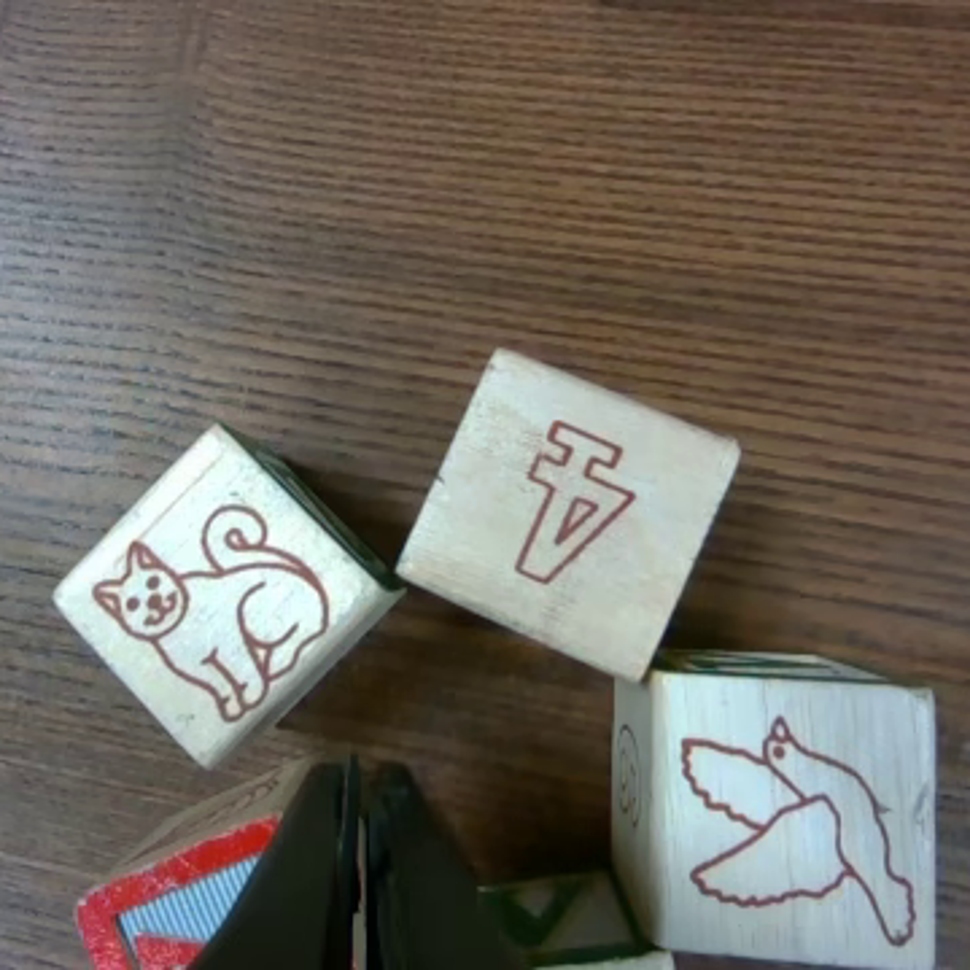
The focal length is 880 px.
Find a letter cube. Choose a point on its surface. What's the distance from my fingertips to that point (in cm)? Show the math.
Where the fingertips would meet: pixel (359, 804), depth ≈ 9.5 cm
Letter cube: pixel (567, 513), depth ≈ 9.9 cm
Ahead = object depth − fingertip depth = 9.9 − 9.5 = 0.4 cm
Right of the fingertips ≈ 2.4 cm
Down from the fingertips ≈ -3.1 cm
Total distance = √(ahead² + right² + down²) = √(0.4² + 2.4² + (-3.1)²) = 3.9 cm
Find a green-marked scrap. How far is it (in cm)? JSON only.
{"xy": [545, 930], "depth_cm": 10.5}
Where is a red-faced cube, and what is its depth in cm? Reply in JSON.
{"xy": [176, 912], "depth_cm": 10.2}
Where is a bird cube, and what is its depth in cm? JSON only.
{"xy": [774, 796], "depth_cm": 9.4}
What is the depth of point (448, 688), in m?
0.13
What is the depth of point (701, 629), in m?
0.12
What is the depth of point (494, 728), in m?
0.13
